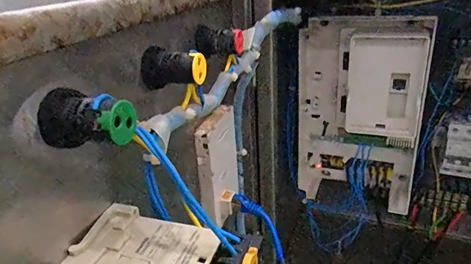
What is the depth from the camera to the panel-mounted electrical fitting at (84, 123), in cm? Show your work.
Edges: (37, 113), (134, 129)
Real size across the view ≈ 4.5 cm
Size in pixels = √((134 − 37)² + (129 − 113)²) = 98 px
Focal length ≈ 380 px
Depth = focal length × real size ÷ size in pixels = 380 × 4.5 ÷ 98 = 17.4 cm
